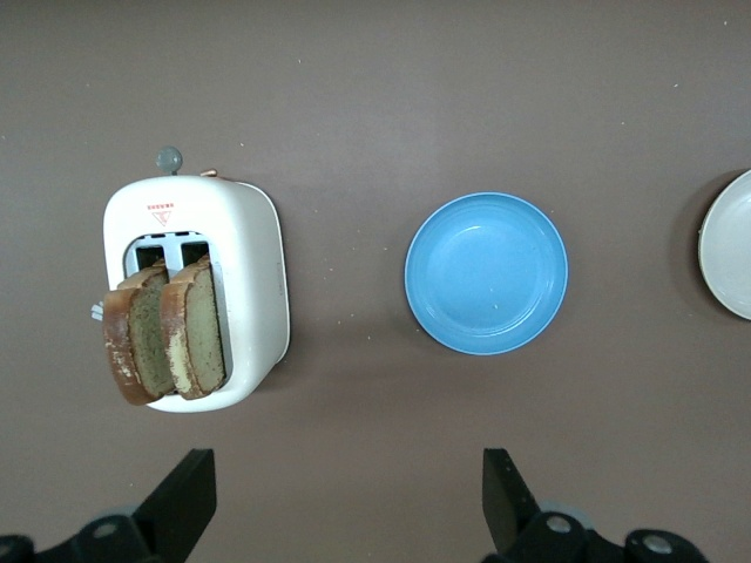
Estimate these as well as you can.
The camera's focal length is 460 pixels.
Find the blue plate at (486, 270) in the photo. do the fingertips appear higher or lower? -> lower
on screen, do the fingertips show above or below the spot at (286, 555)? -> above
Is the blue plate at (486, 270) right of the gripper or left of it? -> right
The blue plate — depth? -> 22.2in
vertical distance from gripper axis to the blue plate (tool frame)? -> up by 1.8in
